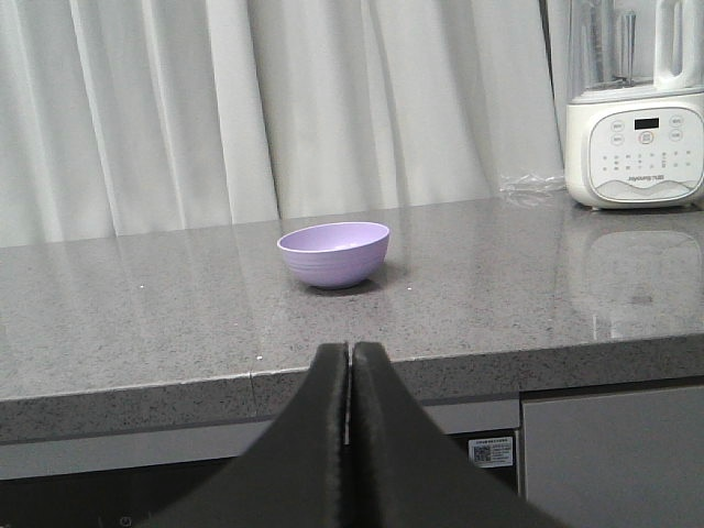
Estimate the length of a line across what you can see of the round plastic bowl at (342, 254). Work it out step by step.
Real span ≈ 11.4 cm
Endpoints: (284, 260), (385, 251)
Span in pixels = sqrt((385 - 284)^2 + (260 - 251)^2) = 101 px
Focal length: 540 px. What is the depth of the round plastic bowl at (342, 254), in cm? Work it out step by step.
Distance from the camera = focal length * real span / span in pixels = 540 * 11.4 / 101 = 61.0 cm
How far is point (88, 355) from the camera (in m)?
0.534
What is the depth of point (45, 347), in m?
0.569
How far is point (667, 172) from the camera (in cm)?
77.9
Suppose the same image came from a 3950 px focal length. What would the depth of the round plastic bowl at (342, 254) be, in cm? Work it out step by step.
Distance from the camera = focal length * real span / span in pixels = 3950 * 11.4 / 101 = 445.8 cm
